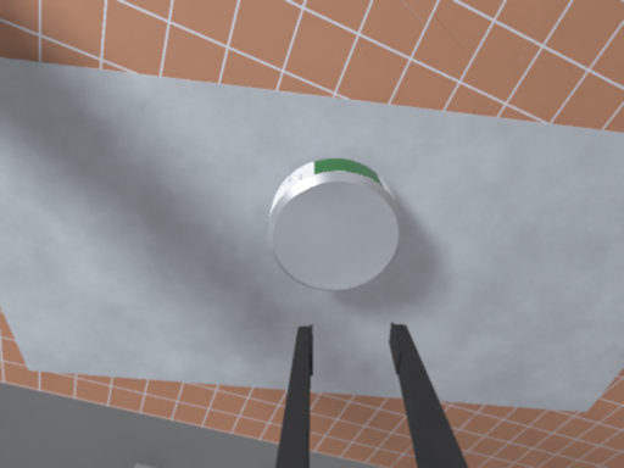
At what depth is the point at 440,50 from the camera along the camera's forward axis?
0.190 m

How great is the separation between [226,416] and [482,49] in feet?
1.276

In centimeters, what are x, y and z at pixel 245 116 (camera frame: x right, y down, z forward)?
(-4.0, -7.2, 20.5)

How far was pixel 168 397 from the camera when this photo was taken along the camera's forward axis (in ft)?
1.123

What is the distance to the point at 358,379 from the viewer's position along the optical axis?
1.062ft

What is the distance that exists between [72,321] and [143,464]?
2.474 meters

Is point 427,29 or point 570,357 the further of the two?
point 570,357

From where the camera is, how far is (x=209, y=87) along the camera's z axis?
19.7cm

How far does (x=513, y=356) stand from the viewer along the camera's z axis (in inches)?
12.10

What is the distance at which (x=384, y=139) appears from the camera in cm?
21.2

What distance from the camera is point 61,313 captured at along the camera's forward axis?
284 mm

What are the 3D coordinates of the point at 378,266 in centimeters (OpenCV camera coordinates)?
(4.3, 2.1, 21.7)

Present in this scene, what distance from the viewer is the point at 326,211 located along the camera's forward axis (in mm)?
198

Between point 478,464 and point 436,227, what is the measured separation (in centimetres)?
34.2

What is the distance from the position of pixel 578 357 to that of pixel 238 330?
1.015 ft

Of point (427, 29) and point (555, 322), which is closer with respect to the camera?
point (427, 29)
